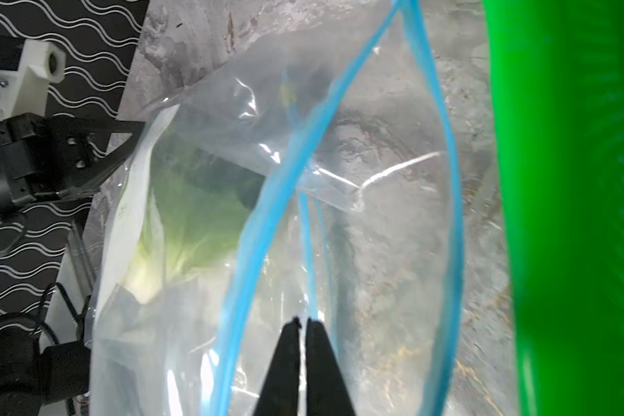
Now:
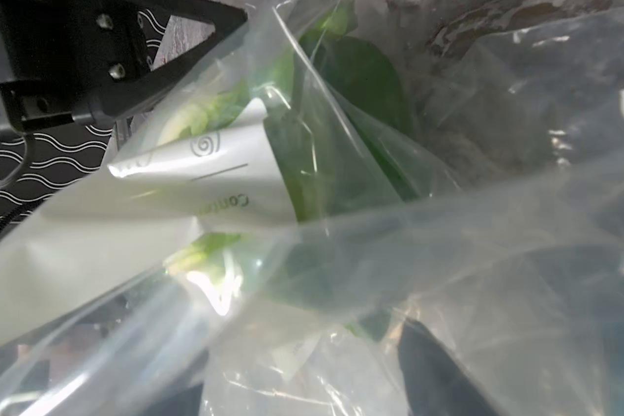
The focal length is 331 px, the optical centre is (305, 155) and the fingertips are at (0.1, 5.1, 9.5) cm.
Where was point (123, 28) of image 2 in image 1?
[81, 143]
